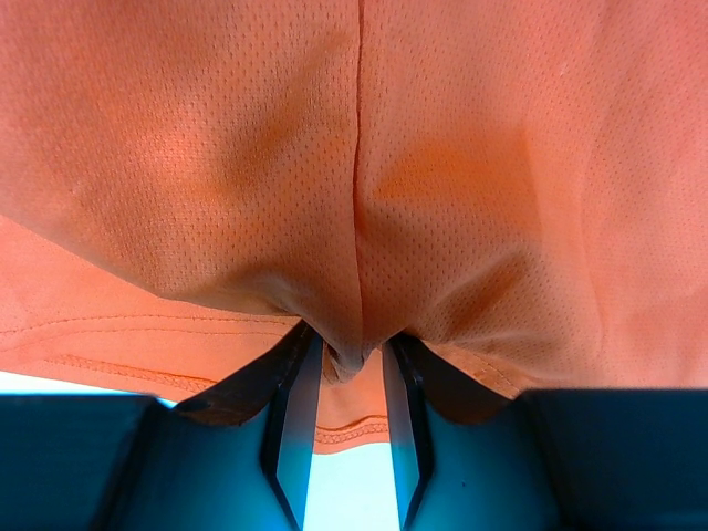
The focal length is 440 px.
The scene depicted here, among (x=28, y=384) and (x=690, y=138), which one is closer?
(x=690, y=138)

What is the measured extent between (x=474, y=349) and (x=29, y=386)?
0.596ft

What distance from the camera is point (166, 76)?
8.6cm

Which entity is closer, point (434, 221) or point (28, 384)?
point (434, 221)

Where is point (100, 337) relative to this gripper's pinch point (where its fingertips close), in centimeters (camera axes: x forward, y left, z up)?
(1.5, 9.5, -0.7)

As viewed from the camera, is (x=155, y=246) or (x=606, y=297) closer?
(x=155, y=246)

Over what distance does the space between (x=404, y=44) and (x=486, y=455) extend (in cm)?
7.8

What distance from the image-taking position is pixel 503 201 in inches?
4.01

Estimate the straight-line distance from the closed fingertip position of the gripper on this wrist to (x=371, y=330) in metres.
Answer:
0.034

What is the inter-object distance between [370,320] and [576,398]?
8.1 cm

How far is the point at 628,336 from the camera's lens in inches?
5.34

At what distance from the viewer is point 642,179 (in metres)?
0.112

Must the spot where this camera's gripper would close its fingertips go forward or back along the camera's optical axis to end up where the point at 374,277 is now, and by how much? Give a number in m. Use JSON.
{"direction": "back", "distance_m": 0.043}

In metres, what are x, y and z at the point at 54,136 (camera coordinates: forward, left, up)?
(0.091, 0.063, 0.027)

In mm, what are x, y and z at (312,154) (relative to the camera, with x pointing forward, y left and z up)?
(92, 8, 23)

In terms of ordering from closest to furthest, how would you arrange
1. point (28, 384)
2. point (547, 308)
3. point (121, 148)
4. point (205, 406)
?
point (205, 406) → point (121, 148) → point (547, 308) → point (28, 384)

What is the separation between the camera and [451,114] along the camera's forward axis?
98 mm

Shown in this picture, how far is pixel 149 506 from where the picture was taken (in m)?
0.037

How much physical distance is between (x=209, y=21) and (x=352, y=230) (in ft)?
0.165

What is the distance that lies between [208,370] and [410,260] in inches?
4.25

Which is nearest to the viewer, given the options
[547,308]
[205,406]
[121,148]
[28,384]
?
[205,406]

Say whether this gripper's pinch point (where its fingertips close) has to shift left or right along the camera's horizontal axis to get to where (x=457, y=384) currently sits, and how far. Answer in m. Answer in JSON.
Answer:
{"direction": "right", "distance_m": 0.021}

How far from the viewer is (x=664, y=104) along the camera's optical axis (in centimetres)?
10.2

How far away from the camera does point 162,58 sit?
8.4cm

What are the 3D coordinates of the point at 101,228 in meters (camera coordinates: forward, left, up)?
(0.100, 0.057, 0.008)

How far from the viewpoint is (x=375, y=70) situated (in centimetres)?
8.7
